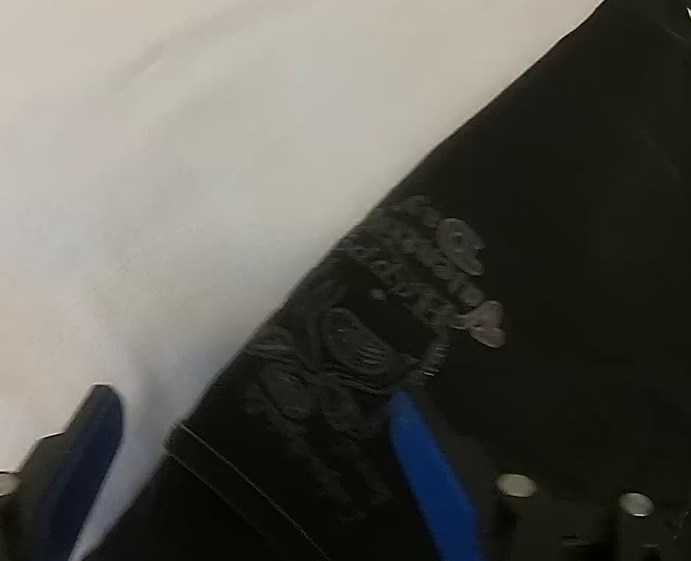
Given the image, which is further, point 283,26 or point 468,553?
point 283,26

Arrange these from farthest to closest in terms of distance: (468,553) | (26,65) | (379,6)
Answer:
1. (379,6)
2. (26,65)
3. (468,553)

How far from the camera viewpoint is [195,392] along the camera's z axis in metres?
0.14

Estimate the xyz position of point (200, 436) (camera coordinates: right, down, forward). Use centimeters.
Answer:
(-4.4, 4.9, 13.0)

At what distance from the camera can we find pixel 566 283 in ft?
0.63

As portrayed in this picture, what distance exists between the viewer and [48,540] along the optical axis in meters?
0.05

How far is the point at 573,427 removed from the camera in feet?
0.57

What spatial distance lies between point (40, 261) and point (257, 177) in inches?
3.51

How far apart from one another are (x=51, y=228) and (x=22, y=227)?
13mm

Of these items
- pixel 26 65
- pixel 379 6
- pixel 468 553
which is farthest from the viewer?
pixel 379 6

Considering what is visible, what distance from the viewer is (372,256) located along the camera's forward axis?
6.57 inches

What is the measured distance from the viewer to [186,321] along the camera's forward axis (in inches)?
5.80

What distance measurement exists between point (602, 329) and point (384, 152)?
0.13 meters

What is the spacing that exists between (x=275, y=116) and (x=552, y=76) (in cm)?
17.6

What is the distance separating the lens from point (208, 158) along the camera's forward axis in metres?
0.17

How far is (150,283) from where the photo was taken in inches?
5.79

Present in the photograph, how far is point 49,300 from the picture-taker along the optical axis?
13.5 centimetres

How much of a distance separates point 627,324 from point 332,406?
0.16m

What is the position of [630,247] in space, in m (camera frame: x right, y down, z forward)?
(0.159, -0.017, 0.213)

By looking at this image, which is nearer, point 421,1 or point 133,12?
point 133,12

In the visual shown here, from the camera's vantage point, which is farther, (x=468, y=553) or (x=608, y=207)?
(x=608, y=207)

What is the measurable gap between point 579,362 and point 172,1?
25.8 cm

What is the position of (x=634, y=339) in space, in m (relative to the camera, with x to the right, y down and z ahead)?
(0.152, 0.030, 0.197)
